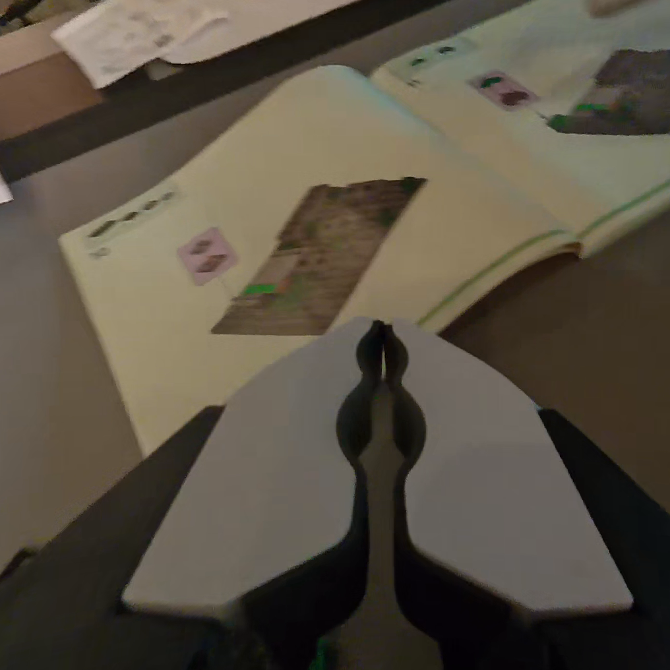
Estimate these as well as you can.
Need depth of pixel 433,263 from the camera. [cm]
21.6cm
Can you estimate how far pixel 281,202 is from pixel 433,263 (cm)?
9.0cm
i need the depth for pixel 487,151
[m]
0.263m
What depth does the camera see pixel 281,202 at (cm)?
26.7cm
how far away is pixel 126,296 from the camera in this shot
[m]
0.261m
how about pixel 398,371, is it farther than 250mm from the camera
no
